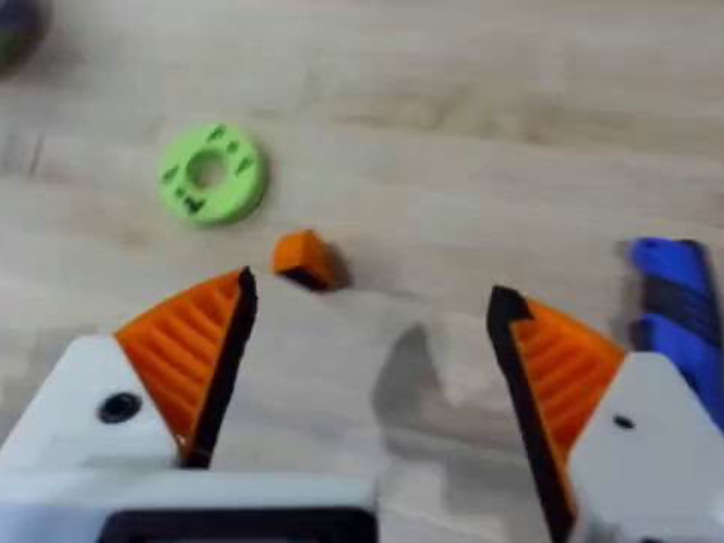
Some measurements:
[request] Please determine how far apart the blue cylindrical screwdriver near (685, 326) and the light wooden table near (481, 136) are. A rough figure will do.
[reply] 0.19 meters
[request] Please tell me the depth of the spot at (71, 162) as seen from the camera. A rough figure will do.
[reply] 0.50 meters
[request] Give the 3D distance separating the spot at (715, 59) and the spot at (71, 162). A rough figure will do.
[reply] 0.53 meters
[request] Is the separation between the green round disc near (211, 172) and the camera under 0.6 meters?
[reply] yes
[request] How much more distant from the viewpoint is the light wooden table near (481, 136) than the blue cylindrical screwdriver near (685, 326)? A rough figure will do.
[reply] 0.09 meters
